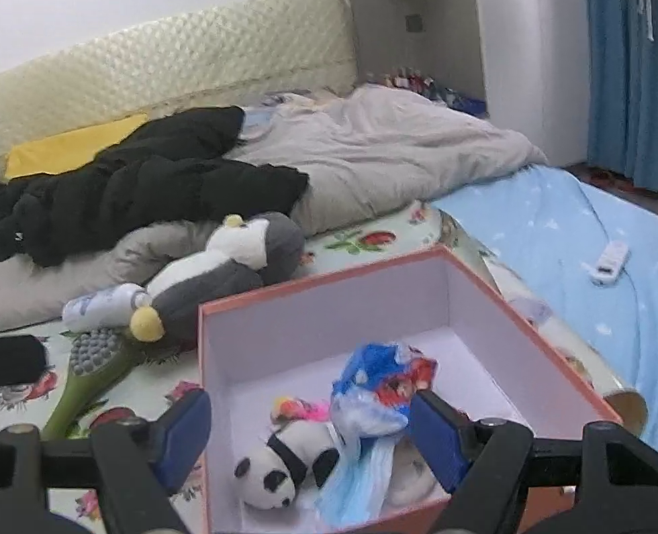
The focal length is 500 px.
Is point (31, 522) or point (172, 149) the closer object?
point (31, 522)

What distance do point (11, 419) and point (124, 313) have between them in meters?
0.243

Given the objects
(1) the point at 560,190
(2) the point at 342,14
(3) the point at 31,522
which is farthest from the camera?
(2) the point at 342,14

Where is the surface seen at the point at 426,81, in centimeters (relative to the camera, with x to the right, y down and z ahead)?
(46.9, -88.5, 223.6)

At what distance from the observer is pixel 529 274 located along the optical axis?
0.736 m

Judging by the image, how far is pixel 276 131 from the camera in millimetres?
1331

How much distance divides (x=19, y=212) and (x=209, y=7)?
5.010ft

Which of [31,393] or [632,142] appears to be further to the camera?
[632,142]

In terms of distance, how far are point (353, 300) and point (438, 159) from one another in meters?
0.575

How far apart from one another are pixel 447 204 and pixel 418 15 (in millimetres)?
1672

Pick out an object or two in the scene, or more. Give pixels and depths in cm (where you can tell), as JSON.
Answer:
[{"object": "grey duvet", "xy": [390, 154], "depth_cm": 111.1}, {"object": "pink feathered toy", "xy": [299, 407], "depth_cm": 53.7}, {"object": "blue plastic packet", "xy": [373, 386]}, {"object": "padded headboard", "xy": [148, 60], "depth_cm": 190.4}, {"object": "white remote", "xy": [608, 263], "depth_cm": 70.7}, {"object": "blue face mask", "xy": [356, 486], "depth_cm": 41.0}]

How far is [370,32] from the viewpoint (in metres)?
2.196

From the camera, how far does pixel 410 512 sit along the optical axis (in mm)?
287

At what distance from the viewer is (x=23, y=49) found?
1751mm

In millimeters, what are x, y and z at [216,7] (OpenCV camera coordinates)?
(-477, -1129, 1917)

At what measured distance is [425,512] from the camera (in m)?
0.290

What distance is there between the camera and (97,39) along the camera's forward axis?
180.0cm

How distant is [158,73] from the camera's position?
1935 millimetres
